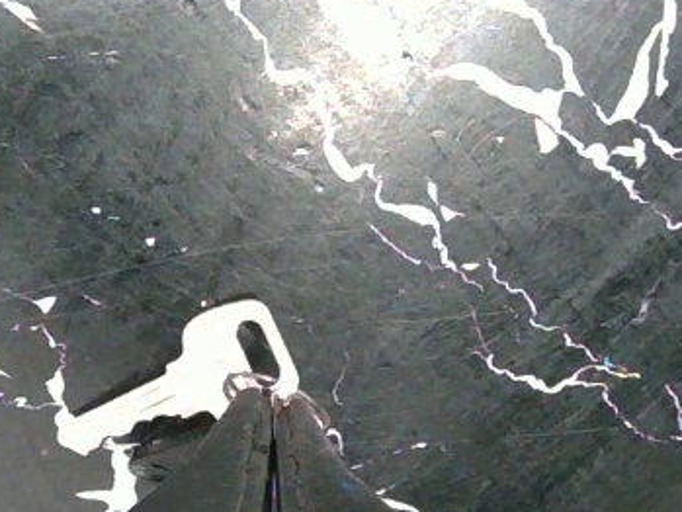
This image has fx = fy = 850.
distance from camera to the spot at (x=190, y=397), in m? 0.183
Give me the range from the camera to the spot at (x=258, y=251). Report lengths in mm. 178
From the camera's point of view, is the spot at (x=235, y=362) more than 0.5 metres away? no
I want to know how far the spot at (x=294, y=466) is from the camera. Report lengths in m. 0.103
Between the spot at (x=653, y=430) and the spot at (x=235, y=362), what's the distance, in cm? 11.1
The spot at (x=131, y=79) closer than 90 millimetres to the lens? no
